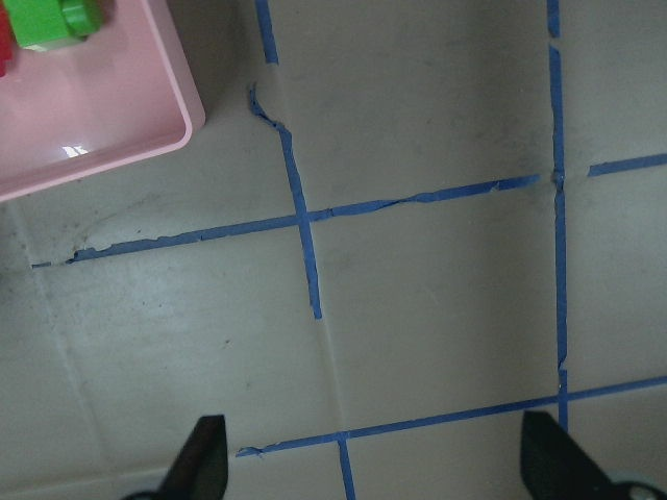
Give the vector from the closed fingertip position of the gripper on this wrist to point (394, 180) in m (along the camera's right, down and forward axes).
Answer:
(0.041, -0.120, 0.276)

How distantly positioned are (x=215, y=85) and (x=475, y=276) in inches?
11.56

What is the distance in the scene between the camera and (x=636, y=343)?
50.1 cm

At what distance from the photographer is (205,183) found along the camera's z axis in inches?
16.82

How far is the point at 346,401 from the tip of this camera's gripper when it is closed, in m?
0.356

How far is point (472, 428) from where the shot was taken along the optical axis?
52.2 centimetres

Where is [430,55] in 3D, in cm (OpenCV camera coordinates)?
(8.0, -16.3, 40.6)

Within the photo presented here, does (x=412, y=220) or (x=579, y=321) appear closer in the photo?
(x=412, y=220)

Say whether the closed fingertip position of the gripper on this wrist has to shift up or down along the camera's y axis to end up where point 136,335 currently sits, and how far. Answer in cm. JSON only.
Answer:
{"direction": "down", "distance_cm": 2.5}

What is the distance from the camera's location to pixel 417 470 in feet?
1.752

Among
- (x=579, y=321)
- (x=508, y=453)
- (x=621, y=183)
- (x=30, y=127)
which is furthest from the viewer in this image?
(x=508, y=453)

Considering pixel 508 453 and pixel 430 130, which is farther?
pixel 508 453

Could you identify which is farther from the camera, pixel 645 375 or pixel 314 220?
pixel 645 375

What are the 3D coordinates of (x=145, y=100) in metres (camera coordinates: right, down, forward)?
(-0.158, -0.124, 0.401)

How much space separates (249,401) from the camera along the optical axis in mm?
496

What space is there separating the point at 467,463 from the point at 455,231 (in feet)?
0.877

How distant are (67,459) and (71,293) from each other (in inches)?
7.50

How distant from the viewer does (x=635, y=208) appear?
0.457 metres

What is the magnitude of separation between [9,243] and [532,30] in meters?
0.491

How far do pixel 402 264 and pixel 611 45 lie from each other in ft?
0.851

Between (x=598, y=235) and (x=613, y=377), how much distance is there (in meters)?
0.163

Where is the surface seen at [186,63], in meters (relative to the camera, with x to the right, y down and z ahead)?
(-0.119, -0.149, 0.385)

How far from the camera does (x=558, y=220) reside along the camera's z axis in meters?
0.456

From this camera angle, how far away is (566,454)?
119mm

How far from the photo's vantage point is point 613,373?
1.677ft

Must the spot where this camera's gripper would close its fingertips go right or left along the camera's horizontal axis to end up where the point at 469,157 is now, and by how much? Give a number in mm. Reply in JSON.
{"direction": "right", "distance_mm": 108}

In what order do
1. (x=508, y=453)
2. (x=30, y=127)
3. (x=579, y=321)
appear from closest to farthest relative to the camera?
1. (x=30, y=127)
2. (x=579, y=321)
3. (x=508, y=453)
